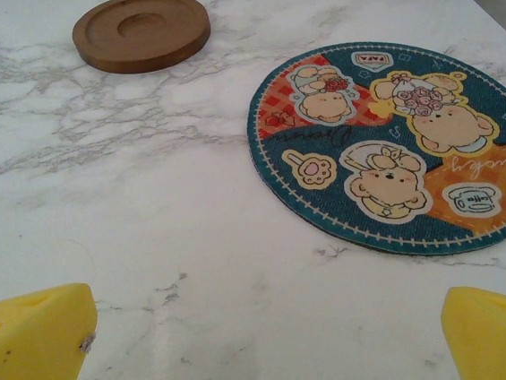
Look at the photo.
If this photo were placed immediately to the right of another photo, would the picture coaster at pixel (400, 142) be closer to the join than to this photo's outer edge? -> no
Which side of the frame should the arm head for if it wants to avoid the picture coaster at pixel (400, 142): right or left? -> left
